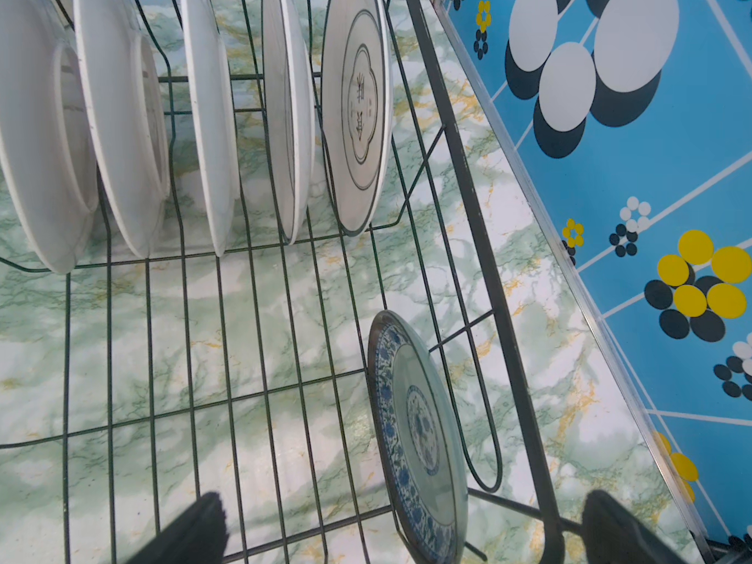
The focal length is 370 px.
What's the left-right separation from the fingertips to the dish rack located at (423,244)?
a: 27 mm to the right
b: 27 mm to the left
a: 27 mm to the right

Forward gap along the approach axis between gripper tips and the dish rack?
a: 628 mm
b: 295 mm
b: 295 mm

